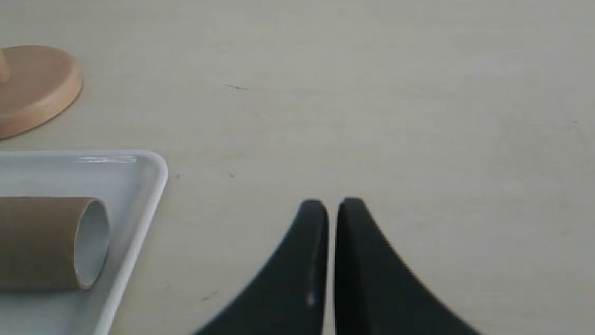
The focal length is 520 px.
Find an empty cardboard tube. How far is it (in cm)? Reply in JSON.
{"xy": [43, 244], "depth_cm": 28.5}
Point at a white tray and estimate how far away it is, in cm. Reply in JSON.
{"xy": [136, 192], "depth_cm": 37.3}
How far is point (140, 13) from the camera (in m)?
0.62
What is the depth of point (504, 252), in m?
0.33
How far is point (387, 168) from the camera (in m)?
0.39
